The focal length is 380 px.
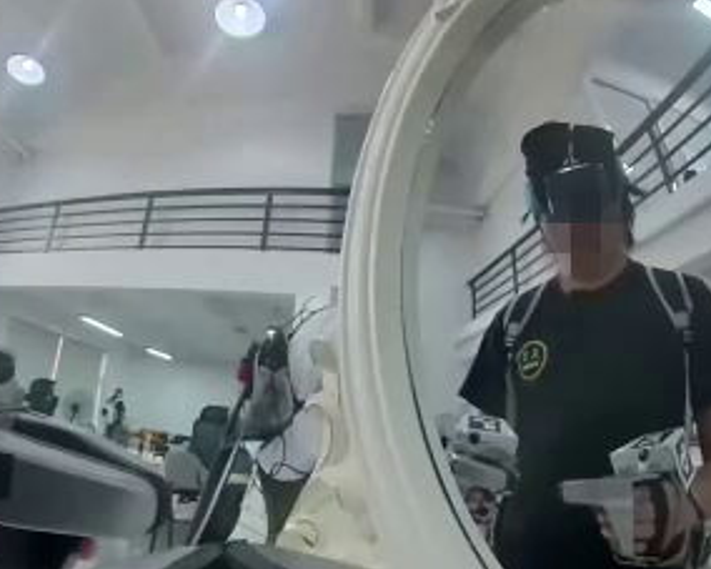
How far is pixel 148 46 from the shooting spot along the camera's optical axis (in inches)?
133.97

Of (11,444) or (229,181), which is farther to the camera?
(229,181)

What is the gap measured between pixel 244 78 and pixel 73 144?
2347 millimetres

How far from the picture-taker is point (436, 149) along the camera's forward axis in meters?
0.39

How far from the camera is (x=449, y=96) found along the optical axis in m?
0.39

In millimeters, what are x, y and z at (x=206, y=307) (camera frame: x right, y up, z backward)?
(-1516, -206, -3687)

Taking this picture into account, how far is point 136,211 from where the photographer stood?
3.64 m

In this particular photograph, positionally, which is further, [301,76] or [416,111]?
[301,76]

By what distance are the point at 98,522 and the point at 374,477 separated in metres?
0.21

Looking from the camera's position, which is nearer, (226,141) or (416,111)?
(416,111)

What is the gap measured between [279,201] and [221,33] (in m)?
1.88

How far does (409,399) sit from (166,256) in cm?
374.7

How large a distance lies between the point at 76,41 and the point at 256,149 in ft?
7.66

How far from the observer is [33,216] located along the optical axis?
137.85 inches

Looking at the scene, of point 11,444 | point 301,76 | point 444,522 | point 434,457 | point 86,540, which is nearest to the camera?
point 11,444

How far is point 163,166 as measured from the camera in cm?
387.6

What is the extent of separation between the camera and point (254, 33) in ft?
11.38

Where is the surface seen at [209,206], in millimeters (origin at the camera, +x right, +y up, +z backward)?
(-1469, 846, -3732)

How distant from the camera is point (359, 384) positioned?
309 mm

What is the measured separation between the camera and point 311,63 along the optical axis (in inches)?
155.56

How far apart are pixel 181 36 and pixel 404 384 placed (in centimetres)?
447.6

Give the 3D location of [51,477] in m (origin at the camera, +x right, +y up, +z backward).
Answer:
(-0.105, -0.067, -0.093)

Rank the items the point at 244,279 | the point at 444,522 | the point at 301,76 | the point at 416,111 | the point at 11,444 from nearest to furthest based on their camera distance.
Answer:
the point at 11,444 → the point at 444,522 → the point at 416,111 → the point at 244,279 → the point at 301,76
